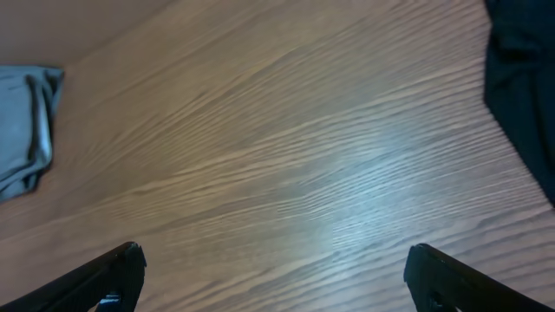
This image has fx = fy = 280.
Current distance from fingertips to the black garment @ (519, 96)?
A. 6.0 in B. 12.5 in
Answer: B
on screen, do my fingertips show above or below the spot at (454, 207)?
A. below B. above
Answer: A
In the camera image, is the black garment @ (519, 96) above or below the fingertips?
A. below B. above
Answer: B
